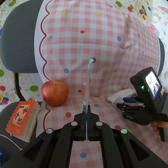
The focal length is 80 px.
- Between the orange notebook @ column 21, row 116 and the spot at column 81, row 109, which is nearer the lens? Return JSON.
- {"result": "orange notebook @ column 21, row 116"}
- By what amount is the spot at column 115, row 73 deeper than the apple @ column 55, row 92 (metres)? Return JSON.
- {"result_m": 0.067}
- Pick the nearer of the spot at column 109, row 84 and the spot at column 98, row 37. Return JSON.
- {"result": "spot at column 98, row 37"}
